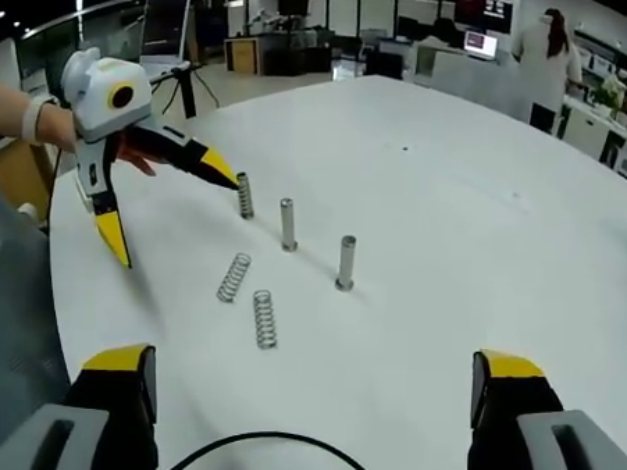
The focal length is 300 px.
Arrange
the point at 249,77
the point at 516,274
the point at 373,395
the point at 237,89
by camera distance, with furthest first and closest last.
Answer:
1. the point at 249,77
2. the point at 237,89
3. the point at 516,274
4. the point at 373,395

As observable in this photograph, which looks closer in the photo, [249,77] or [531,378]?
[531,378]

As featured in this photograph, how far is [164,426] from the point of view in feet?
0.541

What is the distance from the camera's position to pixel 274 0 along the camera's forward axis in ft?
15.131

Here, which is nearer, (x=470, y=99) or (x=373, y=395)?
(x=373, y=395)

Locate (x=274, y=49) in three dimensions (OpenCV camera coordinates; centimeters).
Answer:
(-63.7, -308.0, 417.5)

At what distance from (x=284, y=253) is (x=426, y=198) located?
217mm

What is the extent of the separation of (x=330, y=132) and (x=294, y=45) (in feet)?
15.748

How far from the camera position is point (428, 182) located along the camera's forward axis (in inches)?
16.55

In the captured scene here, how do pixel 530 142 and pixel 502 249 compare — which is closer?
pixel 502 249

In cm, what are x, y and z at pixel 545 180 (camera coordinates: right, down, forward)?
(47.4, -10.7, 45.6)

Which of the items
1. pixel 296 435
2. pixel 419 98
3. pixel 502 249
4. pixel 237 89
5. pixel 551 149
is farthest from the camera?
pixel 237 89

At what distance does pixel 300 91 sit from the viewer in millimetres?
832

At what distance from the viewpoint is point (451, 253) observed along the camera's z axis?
0.306 m

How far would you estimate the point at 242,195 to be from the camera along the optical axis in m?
0.326

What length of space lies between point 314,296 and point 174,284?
14.1cm

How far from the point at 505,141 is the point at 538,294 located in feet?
1.666

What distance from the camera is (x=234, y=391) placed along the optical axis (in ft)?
0.636

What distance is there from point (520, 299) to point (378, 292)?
0.524 feet

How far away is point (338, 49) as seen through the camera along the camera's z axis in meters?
4.605

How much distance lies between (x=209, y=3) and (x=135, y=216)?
6.180 m

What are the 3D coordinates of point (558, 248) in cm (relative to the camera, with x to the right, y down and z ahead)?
(34.3, 2.1, 30.8)

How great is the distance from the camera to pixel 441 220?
35.1 centimetres
